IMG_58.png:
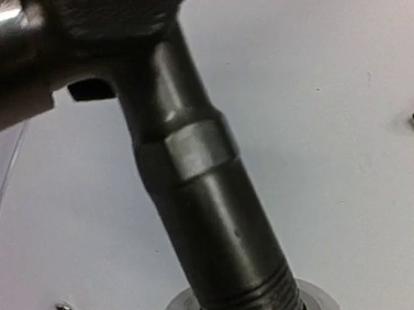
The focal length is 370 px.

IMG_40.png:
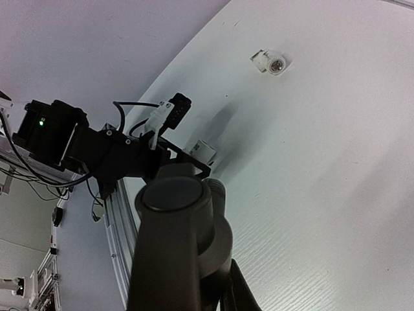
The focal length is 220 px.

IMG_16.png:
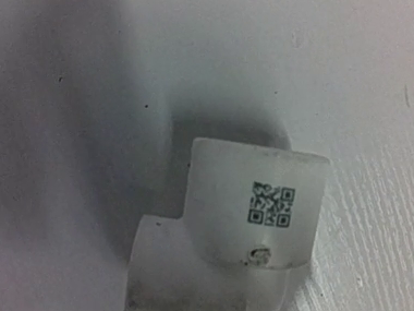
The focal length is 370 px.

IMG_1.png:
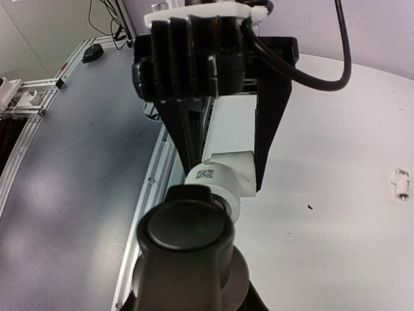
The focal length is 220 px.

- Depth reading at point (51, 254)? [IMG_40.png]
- About 69.8 cm
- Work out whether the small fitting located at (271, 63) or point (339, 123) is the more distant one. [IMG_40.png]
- The small fitting located at (271, 63)
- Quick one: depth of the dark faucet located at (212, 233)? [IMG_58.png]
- About 6.7 cm
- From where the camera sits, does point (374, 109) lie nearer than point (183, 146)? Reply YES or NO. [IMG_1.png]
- NO
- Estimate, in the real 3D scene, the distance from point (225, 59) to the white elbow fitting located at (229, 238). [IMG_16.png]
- About 6.0 cm
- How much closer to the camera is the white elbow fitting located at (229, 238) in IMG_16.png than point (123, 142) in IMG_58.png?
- 37.8 cm
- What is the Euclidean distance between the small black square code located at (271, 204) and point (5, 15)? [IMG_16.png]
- About 10.9 cm
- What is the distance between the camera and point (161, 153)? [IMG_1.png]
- About 44.0 cm
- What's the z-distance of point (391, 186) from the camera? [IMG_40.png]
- About 19.2 cm
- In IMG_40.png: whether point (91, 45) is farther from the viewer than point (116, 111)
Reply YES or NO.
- NO
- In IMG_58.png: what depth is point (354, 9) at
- About 36.6 cm
